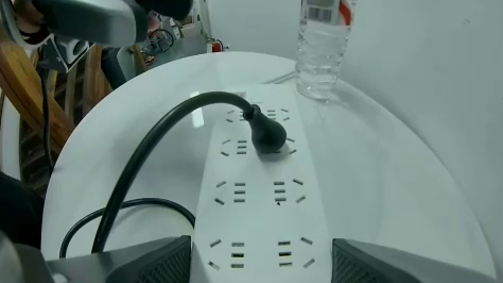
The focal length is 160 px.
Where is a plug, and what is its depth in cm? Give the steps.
Position in the image: (269, 135)
Edges: (252, 141), (272, 120)
Span in pixels = √((272 - 252)² + (141 - 120)²) = 29 px
Physical span ≈ 2.3 cm
Distance from the camera = focal length × physical span / span in pixels = 160 × 2.3 / 29 = 12.7 cm
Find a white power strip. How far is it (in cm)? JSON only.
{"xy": [261, 250], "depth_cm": 9.4}
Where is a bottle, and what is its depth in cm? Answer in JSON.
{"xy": [325, 37], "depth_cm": 15.5}
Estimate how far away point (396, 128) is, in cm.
19.9
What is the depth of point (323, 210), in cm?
10.9
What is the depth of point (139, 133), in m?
0.199
